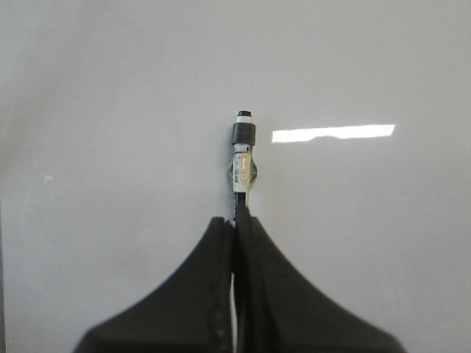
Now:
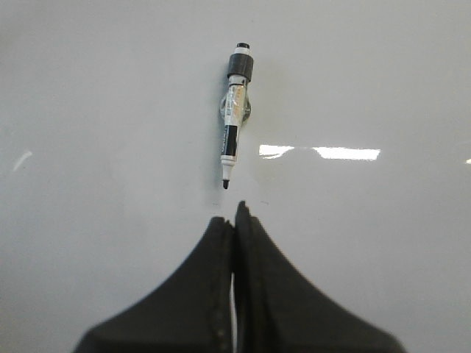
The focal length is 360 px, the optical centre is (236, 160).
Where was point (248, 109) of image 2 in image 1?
[254, 171]
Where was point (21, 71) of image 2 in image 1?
[41, 152]
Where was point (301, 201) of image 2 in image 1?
[312, 252]
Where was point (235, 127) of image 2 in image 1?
[244, 193]
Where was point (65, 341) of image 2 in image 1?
out of view
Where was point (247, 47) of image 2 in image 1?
[249, 114]
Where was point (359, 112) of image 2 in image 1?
[362, 163]
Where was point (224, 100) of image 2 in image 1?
[231, 165]
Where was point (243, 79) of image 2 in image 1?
[248, 146]
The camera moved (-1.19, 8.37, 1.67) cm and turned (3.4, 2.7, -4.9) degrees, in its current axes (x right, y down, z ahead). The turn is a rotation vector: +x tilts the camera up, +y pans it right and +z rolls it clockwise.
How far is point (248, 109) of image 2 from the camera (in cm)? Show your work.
In image 1: (254, 171)
Lens distortion: small
With the camera's turn undone = (254, 171) rotated by (-3.4, -2.7, 4.9) degrees = (235, 193)
Shift in y = 193 - 109 = 84 px
Pixels from centre = 193 - 160 = 33 px
Depth = (focal length * move down - pixels from centre * move ahead) / shift = (360 * 8.37 - 33 * 1.67) / 84 = (3013.2 - 55.11) / 84 = 2958.09 / 84 = 35.2 cm
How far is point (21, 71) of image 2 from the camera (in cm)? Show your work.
In image 1: (41, 152)
Lens distortion: small
With the camera's turn undone = (41, 152) rotated by (-3.4, -2.7, 4.9) degrees = (19, 156)
Shift in y = 156 - 71 = 85 px
Pixels from centre = 156 - 160 = -4 px
Depth = (focal length * move down - pixels from centre * move ahead) / shift = (360 * 8.37 - (-4) * 1.67) / 85 = (3013.2 - (-6.68)) / 85 = 3019.88 / 85 = 35.5 cm
